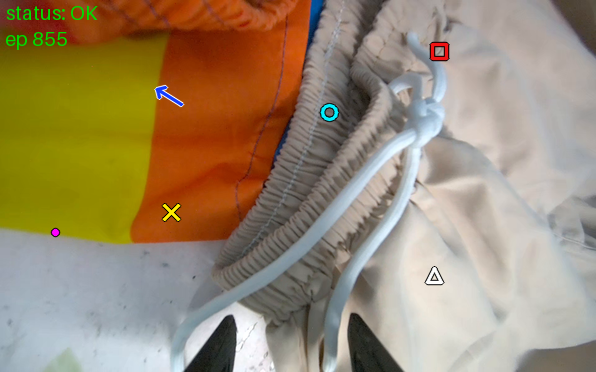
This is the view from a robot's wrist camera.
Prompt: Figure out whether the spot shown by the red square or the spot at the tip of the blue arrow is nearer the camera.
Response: Pretty sure it's the spot at the tip of the blue arrow.

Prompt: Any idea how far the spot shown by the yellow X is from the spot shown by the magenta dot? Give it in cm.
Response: Close to 3.8 centimeters.

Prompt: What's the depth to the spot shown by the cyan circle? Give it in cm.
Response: That's 9.0 centimeters.

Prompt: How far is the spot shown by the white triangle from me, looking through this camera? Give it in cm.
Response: 11.8 centimeters from the camera.

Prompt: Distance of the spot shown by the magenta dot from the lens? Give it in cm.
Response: 7.2 centimeters, roughly.

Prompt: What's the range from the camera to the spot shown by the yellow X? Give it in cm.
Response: Roughly 7.9 centimeters.

